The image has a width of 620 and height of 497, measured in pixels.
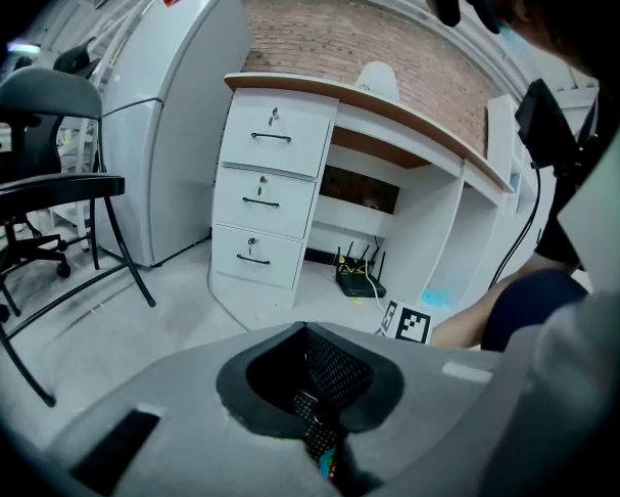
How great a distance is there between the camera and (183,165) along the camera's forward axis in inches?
20.73

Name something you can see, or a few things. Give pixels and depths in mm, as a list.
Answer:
- router (360,281): 820 mm
- drawers (268,198): 431 mm

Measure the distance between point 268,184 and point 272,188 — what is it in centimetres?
1.7

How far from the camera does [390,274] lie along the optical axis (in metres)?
0.79

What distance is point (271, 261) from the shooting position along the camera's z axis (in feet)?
1.63

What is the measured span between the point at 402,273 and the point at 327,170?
2.409 feet

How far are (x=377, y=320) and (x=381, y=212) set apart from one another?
59.0cm

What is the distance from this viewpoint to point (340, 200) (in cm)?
82.8

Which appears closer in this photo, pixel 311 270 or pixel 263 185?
pixel 263 185

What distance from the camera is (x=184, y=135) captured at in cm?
46.0

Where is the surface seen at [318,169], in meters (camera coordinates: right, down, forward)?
(0.024, -0.220, 0.400)

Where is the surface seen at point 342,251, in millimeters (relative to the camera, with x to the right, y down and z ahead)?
(217, 17, 1012)

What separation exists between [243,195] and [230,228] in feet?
0.38

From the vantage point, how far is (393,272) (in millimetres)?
775

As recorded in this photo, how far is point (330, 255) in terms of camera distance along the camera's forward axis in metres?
1.02

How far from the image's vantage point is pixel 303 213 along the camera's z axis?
44.9 centimetres

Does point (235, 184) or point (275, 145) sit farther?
point (235, 184)

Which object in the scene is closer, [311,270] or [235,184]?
[235,184]
